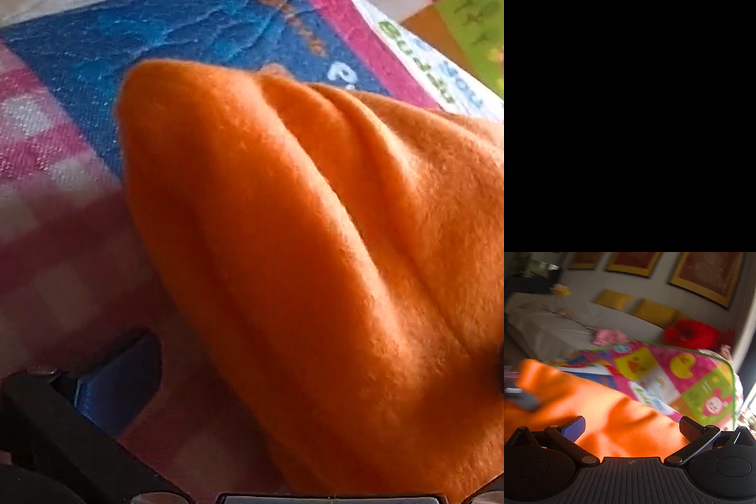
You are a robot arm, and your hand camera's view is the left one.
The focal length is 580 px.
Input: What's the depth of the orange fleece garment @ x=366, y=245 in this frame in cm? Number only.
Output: 12.8
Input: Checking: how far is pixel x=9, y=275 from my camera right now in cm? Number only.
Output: 14.8
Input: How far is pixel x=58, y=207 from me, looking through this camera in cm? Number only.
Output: 16.9
